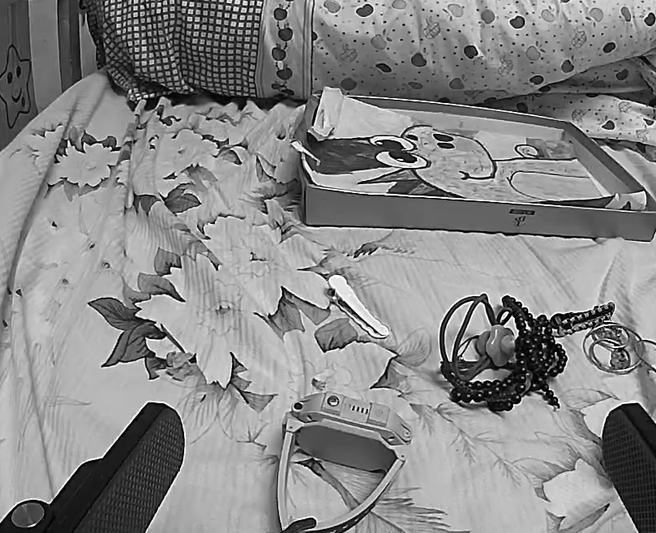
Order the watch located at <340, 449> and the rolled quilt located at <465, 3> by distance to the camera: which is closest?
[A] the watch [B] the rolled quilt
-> A
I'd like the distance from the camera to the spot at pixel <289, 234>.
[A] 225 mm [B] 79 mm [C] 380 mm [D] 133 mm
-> C
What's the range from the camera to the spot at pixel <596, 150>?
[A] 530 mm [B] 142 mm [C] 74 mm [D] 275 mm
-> A
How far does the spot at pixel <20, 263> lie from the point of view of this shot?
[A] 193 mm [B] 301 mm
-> B
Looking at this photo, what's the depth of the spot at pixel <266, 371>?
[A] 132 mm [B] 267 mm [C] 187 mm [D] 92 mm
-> B
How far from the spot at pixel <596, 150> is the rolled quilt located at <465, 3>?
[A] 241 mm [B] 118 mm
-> A
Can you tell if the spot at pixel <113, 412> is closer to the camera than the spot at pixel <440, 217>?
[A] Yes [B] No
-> A
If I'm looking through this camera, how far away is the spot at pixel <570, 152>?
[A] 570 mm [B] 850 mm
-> A
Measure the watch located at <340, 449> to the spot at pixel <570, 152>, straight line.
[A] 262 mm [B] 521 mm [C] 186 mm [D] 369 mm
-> B
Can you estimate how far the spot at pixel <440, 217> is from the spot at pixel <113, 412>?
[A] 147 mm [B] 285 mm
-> B
